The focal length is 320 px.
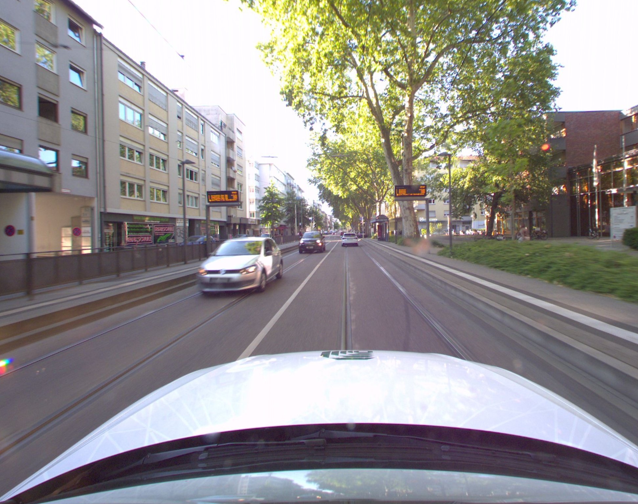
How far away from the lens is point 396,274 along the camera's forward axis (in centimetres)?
1095

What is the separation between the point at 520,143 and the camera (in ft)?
30.8

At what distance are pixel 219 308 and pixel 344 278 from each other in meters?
4.58

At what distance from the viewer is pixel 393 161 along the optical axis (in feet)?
80.7

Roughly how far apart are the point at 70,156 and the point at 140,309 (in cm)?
1827

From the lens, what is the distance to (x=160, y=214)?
28809mm

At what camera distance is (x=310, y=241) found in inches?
936

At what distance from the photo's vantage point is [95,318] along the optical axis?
6.25 metres

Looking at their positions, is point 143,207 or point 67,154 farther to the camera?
point 143,207

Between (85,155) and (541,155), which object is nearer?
(85,155)

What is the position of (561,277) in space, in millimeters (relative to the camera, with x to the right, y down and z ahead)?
(5205, 541, 6501)

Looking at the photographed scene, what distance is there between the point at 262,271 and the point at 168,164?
25947mm

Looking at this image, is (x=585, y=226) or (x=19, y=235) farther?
(x=585, y=226)

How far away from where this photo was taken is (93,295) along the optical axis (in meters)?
7.10

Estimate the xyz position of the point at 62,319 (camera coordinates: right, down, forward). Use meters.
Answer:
(-4.28, 1.10, 5.83)

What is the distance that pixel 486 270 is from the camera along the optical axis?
9012mm

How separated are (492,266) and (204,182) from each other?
3454 centimetres

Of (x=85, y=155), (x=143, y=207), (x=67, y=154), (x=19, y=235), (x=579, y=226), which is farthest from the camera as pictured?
(x=579, y=226)

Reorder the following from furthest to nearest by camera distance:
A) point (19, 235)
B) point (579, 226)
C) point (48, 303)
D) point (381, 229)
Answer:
point (381, 229), point (579, 226), point (19, 235), point (48, 303)

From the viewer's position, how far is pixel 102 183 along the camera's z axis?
22.0 m

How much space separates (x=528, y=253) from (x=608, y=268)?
256 centimetres

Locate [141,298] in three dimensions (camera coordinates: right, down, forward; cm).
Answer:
(-397, 100, 766)

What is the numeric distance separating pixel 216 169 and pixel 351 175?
2216 centimetres
